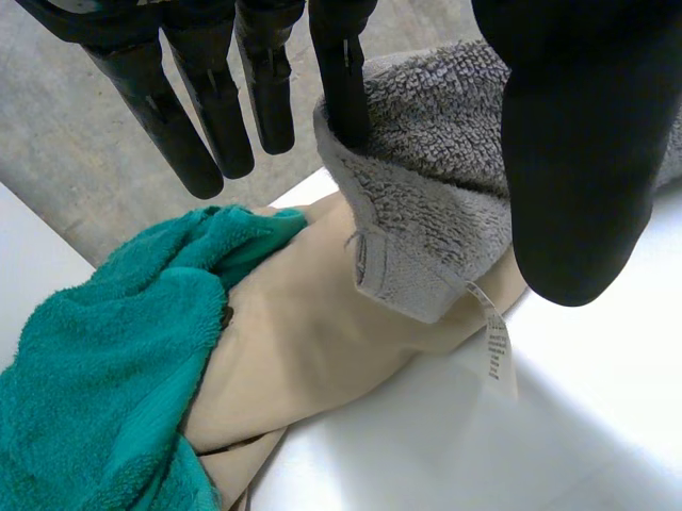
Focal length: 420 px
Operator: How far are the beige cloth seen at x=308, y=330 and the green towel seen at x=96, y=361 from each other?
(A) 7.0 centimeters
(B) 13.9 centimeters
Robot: B
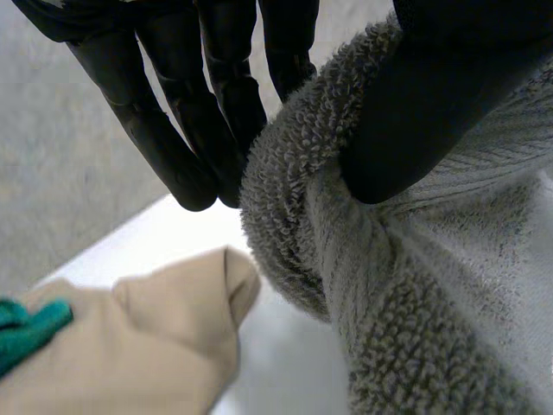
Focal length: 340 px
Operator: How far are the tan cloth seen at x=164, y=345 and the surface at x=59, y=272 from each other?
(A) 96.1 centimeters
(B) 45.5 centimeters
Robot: B
